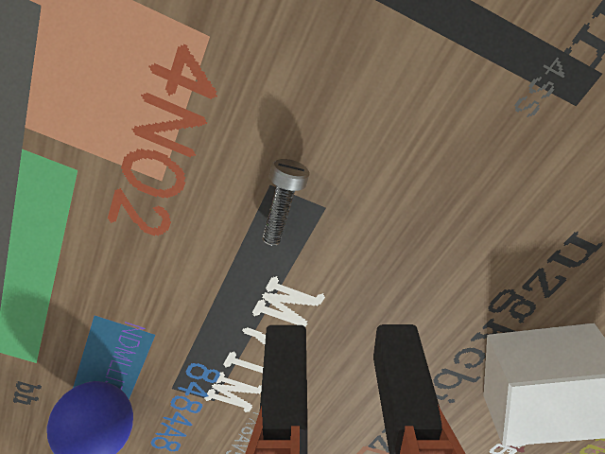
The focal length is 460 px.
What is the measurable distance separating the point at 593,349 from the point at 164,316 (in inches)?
8.16

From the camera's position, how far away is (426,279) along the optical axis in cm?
21.7

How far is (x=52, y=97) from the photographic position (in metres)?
0.17

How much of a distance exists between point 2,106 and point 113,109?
43 mm

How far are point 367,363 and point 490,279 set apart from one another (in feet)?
0.26

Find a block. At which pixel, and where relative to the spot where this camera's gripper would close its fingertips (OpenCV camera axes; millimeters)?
(552, 384), offset (102, 40, 87)

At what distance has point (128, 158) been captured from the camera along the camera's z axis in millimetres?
184

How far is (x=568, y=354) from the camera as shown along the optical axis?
8.54 inches

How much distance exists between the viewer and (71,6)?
0.15 meters

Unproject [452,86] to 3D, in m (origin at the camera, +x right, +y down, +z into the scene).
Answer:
(0.054, -0.051, 0.167)

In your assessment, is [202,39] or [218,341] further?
[218,341]

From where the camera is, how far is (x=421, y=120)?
174mm

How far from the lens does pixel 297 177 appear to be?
6.77 inches

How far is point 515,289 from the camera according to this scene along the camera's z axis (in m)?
0.22

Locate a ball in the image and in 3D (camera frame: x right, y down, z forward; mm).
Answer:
[90,420], at (-107, 97, 228)

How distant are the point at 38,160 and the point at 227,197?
0.08 metres

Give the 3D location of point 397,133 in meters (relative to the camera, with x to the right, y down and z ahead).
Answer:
(0.037, -0.036, 0.177)

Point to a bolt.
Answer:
(286,183)
